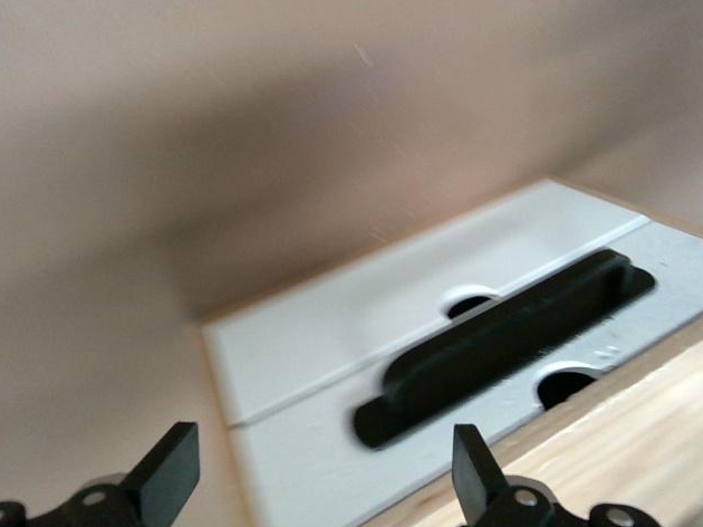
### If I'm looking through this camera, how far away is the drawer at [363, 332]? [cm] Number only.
29.3

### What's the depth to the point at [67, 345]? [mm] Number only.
293

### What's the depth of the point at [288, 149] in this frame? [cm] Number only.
30.0

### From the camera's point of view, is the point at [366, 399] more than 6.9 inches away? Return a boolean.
true

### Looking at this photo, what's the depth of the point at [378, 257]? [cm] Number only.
36.3

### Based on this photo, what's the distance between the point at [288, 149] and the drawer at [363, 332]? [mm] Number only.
136

